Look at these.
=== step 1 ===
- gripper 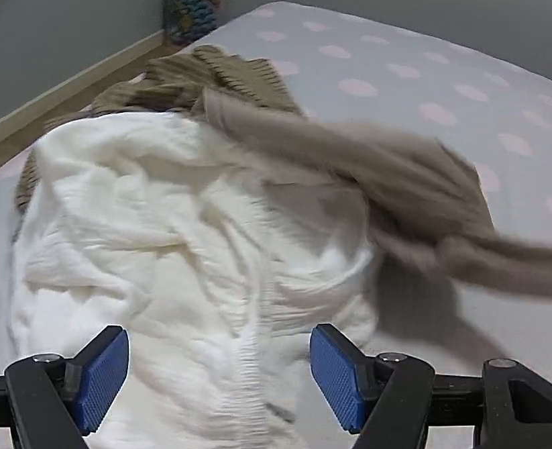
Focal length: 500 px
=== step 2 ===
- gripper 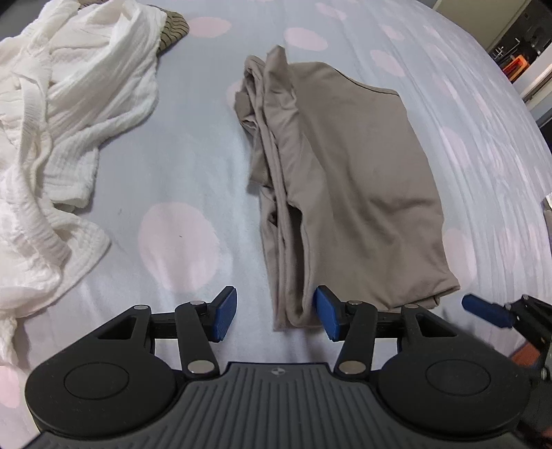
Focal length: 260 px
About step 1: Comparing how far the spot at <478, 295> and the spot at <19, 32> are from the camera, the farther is the spot at <19, 32>.
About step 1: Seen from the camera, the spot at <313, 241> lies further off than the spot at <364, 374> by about 35 centimeters.
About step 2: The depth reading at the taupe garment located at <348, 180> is 21 centimeters.
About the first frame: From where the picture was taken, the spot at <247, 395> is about 34 centimeters away.
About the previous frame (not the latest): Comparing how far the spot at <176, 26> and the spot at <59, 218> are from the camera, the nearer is the spot at <59, 218>.
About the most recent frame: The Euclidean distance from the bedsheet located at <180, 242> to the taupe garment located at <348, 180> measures 15 centimeters.
